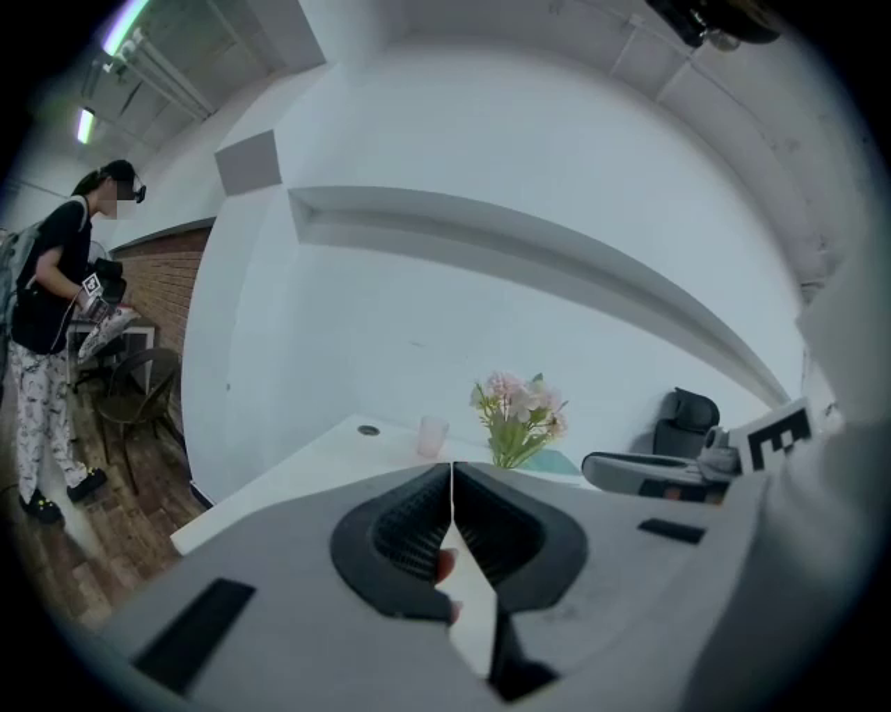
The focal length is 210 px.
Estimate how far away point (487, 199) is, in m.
0.51
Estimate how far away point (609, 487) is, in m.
0.13
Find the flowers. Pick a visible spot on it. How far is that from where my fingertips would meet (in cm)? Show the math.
Where the fingertips would meet: pixel (461, 451), depth ≈ 11.0 cm
Flowers: pixel (519, 408), depth ≈ 26.4 cm
Forward = object depth − fingertip depth = 26.4 − 11.0 = 15.4 cm
Right of the fingertips ≈ 8.8 cm
Down from the fingertips ≈ 1.6 cm
Distance = √(forward² + right² + down²) = √(15.4² + 8.8² + 1.6²) = 17.8 cm
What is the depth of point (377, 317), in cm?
68.3
